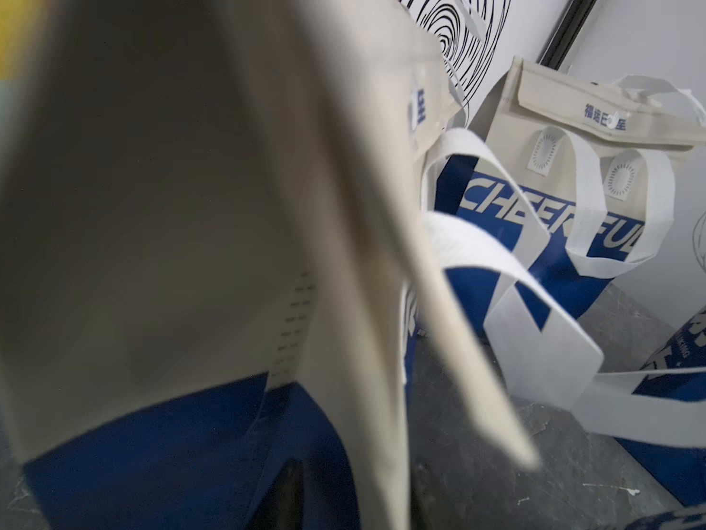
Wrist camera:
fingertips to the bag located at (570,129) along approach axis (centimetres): 24.4
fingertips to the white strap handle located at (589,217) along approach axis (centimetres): 18.9
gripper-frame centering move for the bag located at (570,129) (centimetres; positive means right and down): (18.9, -7.9)
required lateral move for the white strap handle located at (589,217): right
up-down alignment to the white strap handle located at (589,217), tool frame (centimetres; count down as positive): -2.1
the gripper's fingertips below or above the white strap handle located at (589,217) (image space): below
